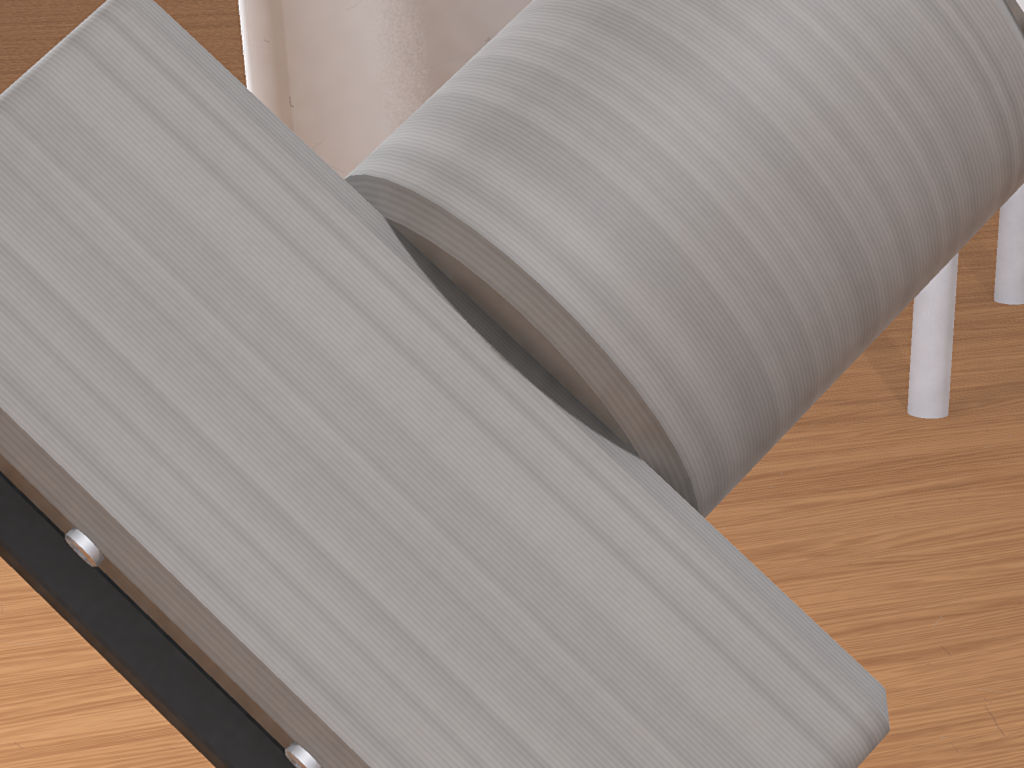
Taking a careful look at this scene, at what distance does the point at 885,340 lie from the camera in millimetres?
1984

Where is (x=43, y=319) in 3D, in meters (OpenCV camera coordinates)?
(-0.052, -0.007, 0.285)

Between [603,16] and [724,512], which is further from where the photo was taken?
[724,512]

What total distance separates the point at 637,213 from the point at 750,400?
0.027m

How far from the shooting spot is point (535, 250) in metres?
0.284

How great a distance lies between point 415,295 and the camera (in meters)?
0.290

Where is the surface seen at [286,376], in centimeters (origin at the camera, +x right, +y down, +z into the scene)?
(-2.5, -0.1, 28.6)

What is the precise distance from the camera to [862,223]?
0.297 m

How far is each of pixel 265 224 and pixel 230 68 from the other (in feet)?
10.333

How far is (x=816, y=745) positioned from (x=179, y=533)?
7.3cm

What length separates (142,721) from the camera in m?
1.217

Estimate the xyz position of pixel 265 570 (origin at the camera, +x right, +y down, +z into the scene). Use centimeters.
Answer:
(-2.7, 2.0, 28.0)

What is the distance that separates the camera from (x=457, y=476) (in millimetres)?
285

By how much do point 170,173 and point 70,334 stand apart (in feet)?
0.072

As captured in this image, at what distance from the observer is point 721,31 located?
0.964ft

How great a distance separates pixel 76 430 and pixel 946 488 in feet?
4.477

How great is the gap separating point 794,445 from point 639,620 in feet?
4.668

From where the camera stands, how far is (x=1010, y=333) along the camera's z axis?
79.31 inches

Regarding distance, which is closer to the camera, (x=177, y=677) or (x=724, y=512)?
(x=177, y=677)

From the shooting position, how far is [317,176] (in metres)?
0.293
